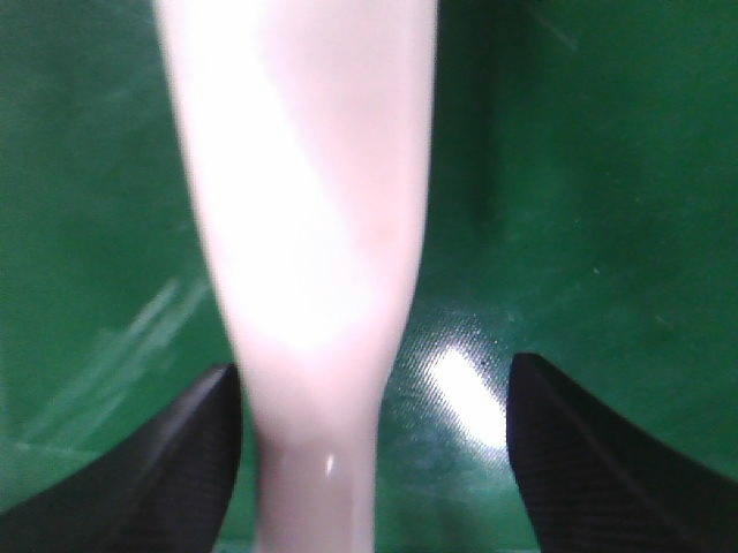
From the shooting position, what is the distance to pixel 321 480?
0.115m

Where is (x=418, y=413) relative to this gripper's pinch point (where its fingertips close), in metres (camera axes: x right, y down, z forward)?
(0.016, 0.021, 0.067)

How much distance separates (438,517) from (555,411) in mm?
134

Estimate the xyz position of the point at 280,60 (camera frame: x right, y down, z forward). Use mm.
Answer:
(-13, -30, 86)

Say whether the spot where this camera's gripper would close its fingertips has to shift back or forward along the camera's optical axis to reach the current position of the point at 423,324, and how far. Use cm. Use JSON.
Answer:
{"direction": "forward", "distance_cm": 5.1}

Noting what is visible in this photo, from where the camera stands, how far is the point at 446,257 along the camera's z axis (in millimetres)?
161

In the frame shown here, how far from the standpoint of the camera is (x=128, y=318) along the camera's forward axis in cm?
17.8

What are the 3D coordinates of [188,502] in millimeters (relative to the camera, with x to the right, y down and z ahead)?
(-28, 38, 90)

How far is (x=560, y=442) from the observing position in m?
0.091

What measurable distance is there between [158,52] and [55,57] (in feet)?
0.088

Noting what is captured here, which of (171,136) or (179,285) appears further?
(179,285)

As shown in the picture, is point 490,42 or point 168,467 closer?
point 168,467

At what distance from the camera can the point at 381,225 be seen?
105 mm

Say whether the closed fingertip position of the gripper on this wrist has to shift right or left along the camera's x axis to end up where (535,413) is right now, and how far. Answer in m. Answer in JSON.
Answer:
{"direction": "right", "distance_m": 0.029}

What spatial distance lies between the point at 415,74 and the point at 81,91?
0.302 feet

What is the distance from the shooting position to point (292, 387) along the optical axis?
0.110 meters

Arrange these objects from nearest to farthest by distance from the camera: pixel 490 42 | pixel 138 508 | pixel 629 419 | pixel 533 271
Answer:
pixel 138 508, pixel 490 42, pixel 533 271, pixel 629 419

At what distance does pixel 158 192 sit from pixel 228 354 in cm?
5.6

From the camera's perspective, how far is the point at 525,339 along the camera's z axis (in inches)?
6.74

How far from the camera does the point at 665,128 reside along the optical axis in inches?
5.58

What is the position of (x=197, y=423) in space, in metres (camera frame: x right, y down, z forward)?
(-0.028, 0.027, 0.093)

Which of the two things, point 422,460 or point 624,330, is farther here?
point 422,460

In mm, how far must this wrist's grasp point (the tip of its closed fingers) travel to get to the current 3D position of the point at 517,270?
65

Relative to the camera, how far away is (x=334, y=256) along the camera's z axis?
0.101 meters

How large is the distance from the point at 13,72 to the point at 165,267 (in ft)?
0.207

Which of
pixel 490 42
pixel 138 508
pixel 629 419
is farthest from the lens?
pixel 629 419

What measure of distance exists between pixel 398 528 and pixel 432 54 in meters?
0.166
